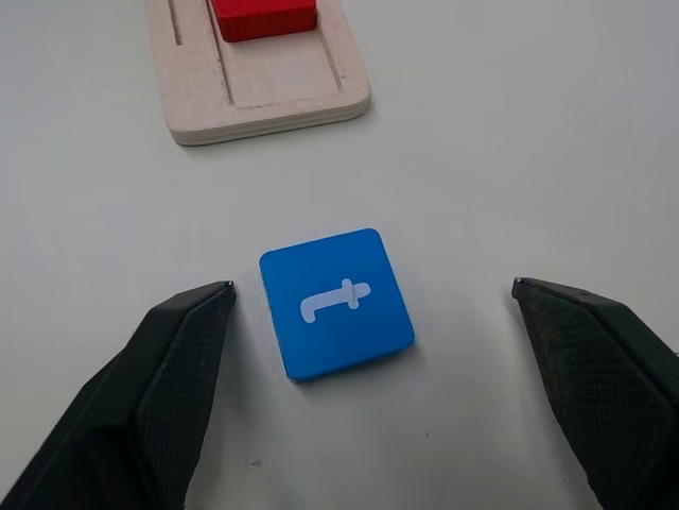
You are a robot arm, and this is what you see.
(1) Is the surface at [232, 486] located more distant from the camera compared to the surface at [210, 54]? Yes or no?
Solution: no
(2) which one is more distant the surface at [203, 138] or the surface at [380, 316]
Solution: the surface at [203, 138]
(3) closest to cam between the surface at [141, 368] and the surface at [173, 221]?
Solution: the surface at [141, 368]
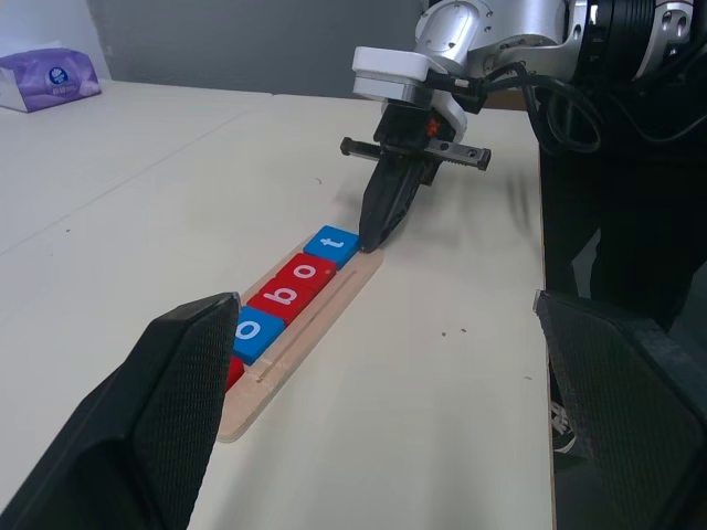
(4) Is the surface at [643, 22] located more distant from the camera compared to the surface at [270, 364]? Yes or no?
Solution: yes
(5) which one is more distant the surface at [56, 369] or the surface at [304, 460]
Solution: the surface at [56, 369]
(6) closest to cam between the surface at [94, 364] and the surface at [397, 464]?
Solution: the surface at [397, 464]
